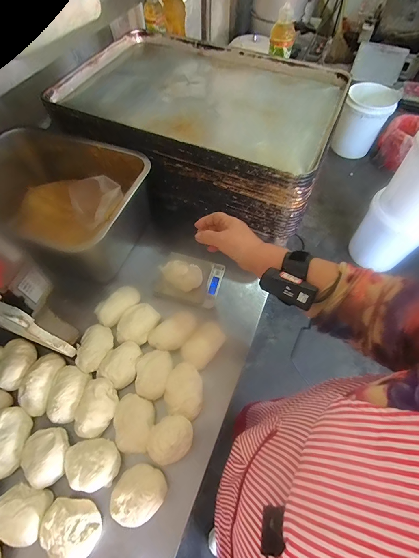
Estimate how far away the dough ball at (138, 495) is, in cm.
40.1
